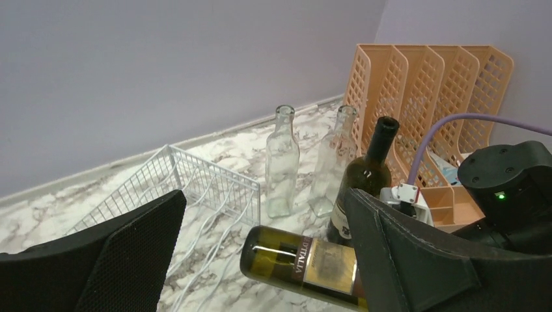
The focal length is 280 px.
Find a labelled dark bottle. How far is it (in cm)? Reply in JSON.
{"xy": [366, 175], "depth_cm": 41.7}
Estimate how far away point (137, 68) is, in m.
0.588
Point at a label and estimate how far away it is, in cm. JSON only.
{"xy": [325, 266], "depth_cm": 33.9}
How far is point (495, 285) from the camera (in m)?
0.051
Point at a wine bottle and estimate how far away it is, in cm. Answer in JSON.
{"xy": [303, 264], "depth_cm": 34.5}
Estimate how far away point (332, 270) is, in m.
0.336
